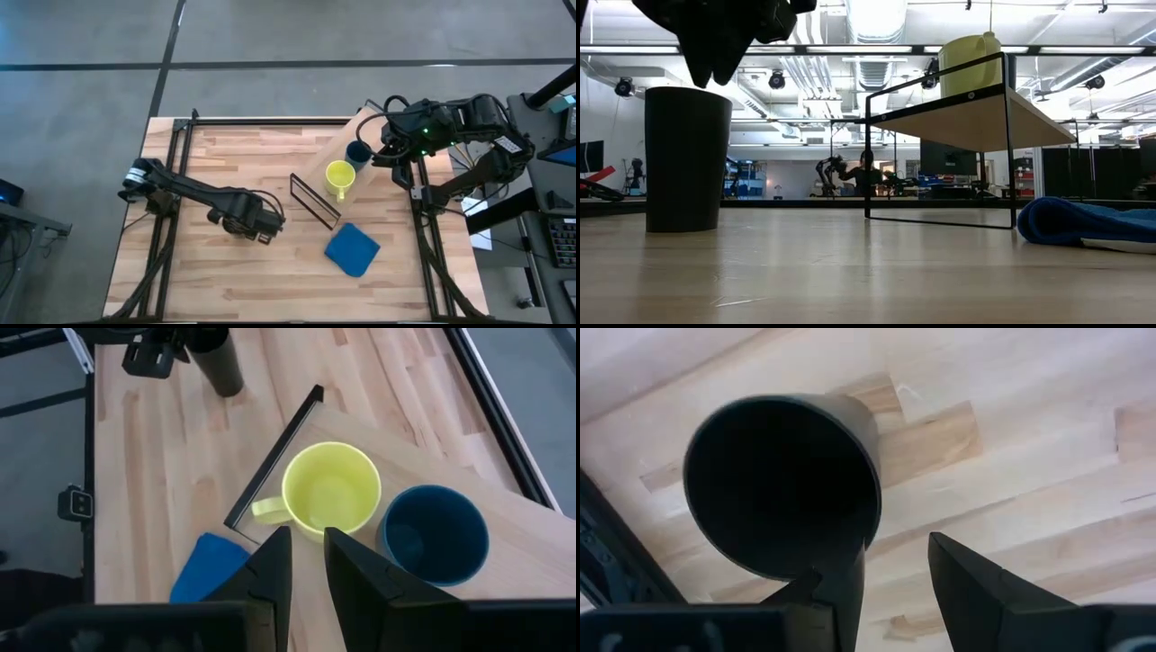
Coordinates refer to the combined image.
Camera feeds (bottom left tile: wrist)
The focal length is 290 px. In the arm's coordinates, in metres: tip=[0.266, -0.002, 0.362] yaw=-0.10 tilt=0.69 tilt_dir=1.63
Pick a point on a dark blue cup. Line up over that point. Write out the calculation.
Dark blue cup: at (434, 534)
Spot straight below the gripper: (324, 576)
Gap right in the image: about 0.111 m
Gap up in the image: about 0.032 m
Image right, in the arm's axes = (cos(yaw), sin(yaw)) = (cos(-0.10), sin(-0.10)) = (0.995, -0.100)
Image up, in the arm's axes = (-sin(yaw), cos(yaw)) = (0.100, 0.995)
Move = gap right * image right + gap up * image up = 0.111 * (0.995, -0.100) + 0.032 * (0.100, 0.995) = (0.114, 0.021) m
New position = tip + move = (0.266, -0.002) + (0.114, 0.021) = (0.380, 0.019) m
Distance to move = sqrt(0.114^2 + 0.021^2) = 0.116 m
Already lined up (within 0.02 m)? 0.116 >= 0.02, so no
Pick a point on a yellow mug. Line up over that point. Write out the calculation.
Yellow mug: at (332, 490)
Spot straight below the gripper: (324, 576)
Gap right in the image: about 0.014 m
Gap up in the image: about 0.088 m
Image right, in the arm's axes = (cos(yaw), sin(yaw)) = (cos(-0.10), sin(-0.10)) = (0.995, -0.100)
Image up, in the arm's axes = (-sin(yaw), cos(yaw)) = (0.100, 0.995)
Move = gap right * image right + gap up * image up = 0.014 * (0.995, -0.100) + 0.088 * (0.100, 0.995) = (0.023, 0.086) m
New position = tip + move = (0.266, -0.002) + (0.023, 0.086) = (0.289, 0.084) m
Distance to move = sqrt(0.023^2 + 0.086^2) = 0.089 m
Already lined up (within 0.02 m)? 0.089 >= 0.02, so no
